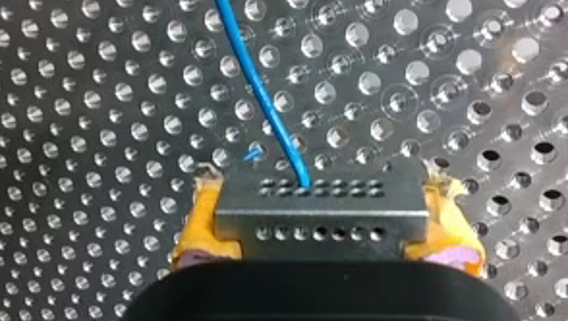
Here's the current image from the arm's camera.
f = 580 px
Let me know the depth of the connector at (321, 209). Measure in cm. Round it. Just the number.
12
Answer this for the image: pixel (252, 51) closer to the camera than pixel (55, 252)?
Yes
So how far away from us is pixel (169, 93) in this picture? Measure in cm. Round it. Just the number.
27
